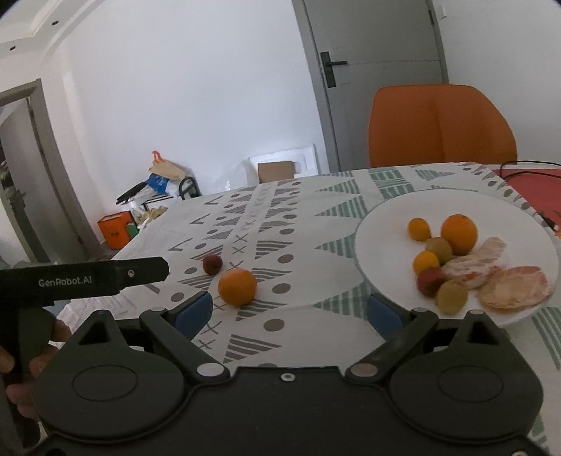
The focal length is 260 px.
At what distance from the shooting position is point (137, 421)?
0.034 metres

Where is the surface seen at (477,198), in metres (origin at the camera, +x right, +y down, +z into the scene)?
(0.223, -0.039, 0.248)

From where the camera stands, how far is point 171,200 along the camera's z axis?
1.750 metres

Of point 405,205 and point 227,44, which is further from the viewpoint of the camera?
point 227,44

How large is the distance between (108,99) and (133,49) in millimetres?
490

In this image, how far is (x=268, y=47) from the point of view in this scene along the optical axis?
1.347 meters

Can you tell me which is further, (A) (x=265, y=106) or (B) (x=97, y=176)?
(B) (x=97, y=176)

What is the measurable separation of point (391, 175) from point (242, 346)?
378 millimetres

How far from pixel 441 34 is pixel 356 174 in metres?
1.517

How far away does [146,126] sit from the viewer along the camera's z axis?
1.735 metres

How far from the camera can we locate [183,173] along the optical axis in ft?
5.840

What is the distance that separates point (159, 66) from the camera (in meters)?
1.471

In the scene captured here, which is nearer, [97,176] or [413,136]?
[413,136]

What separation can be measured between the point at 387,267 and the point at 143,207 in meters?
2.195

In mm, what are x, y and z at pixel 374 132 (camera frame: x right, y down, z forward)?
(225, -259, 624)

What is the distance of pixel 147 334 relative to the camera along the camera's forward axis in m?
0.073

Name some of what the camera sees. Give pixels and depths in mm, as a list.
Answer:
- orange chair (441, 126): 631 mm
- small red fruit (212, 264): 301 mm
- white plate (385, 224): 263 mm

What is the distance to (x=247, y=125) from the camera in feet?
5.396
